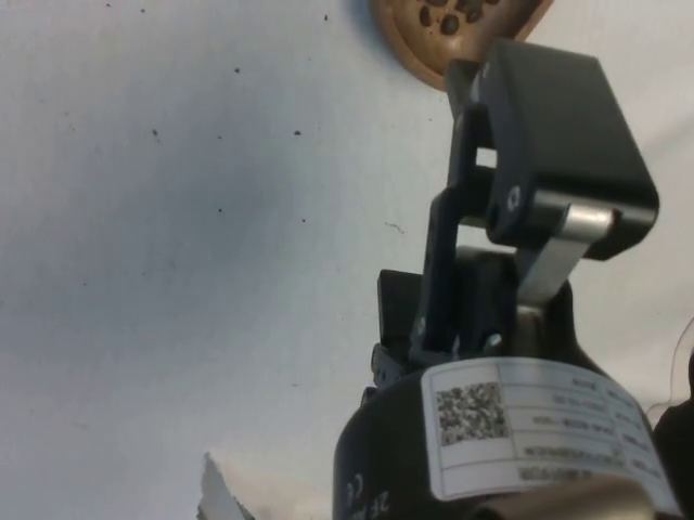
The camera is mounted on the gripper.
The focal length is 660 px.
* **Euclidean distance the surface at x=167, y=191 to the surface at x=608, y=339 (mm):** 374
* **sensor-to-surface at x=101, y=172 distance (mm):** 326
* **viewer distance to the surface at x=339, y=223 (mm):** 383
